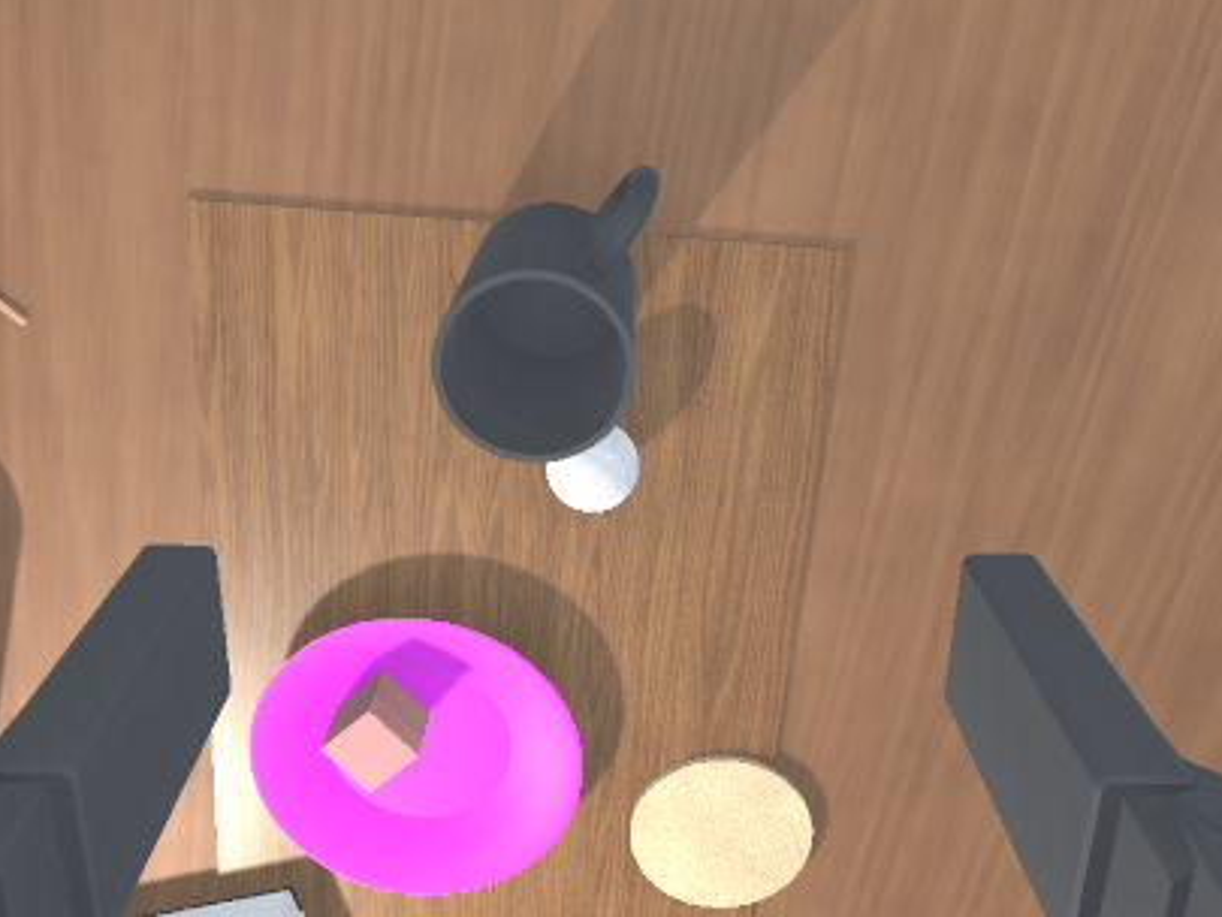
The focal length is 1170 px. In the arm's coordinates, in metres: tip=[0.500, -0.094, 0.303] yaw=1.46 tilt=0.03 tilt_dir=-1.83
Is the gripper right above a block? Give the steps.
Block: at (375, 731)
Going straight down, the gripper lands at: (617, 144)
Gap right in the image ≈ -0.106 m
Gap up in the image ≈ -0.261 m
Image right, in the arm's axes = (cos(yaw), sin(yaw)) = (cos(1.46), sin(1.46)) = (0.111, 0.994)
Image up, in the arm's axes = (-sin(yaw), cos(yaw)) = (-0.994, 0.111)
Move = gap right × image right + gap up × image up = -0.106 × (0.111, 0.994) + (-0.261) × (-0.994, 0.111) = (0.248, -0.134) m
Target = tip + move = (0.500, -0.094) + (0.248, -0.134) = (0.748, -0.228) m
Distance to move = √(0.248² + (-0.134)²) = 0.282 m
Lined up (within 0.02 m)? 0.282 ≥ 0.02, so no
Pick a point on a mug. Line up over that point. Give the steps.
Mug: at (547, 336)
Going straight down, the gripper lands at: (617, 144)
Gap right in the image ≈ -0.028 m
Gap up in the image ≈ -0.081 m
Image right, in the arm's axes = (cos(yaw), sin(yaw)) = (cos(1.46), sin(1.46)) = (0.111, 0.994)
Image up, in the arm's axes = (-sin(yaw), cos(yaw)) = (-0.994, 0.111)
Move = gap right × image right + gap up × image up = -0.028 × (0.111, 0.994) + (-0.081) × (-0.994, 0.111) = (0.077, -0.037) m
Target = tip + move = (0.500, -0.094) + (0.077, -0.037) = (0.577, -0.131) m
Distance to move = √(0.077² + (-0.037)²) = 0.085 m
Lined up already (within 0.02 m)? 0.085 ≥ 0.02, so no
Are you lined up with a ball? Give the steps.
Ball: at (595, 475)
Going straight down, the gripper lands at: (617, 144)
Gap right in the image ≈ -0.007 m
Gap up in the image ≈ -0.130 m
Image right, in the arm's axes = (cos(yaw), sin(yaw)) = (cos(1.46), sin(1.46)) = (0.111, 0.994)
Image up, in the arm's axes = (-sin(yaw), cos(yaw)) = (-0.994, 0.111)
Move = gap right × image right + gap up × image up = -0.007 × (0.111, 0.994) + (-0.130) × (-0.994, 0.111) = (0.128, -0.021) m
Target = tip + move = (0.500, -0.094) + (0.128, -0.021) = (0.628, -0.115) m
Distance to move = √(0.128² + (-0.021)²) = 0.130 m
Lined up (within 0.02 m)? 0.130 ≥ 0.02, so no
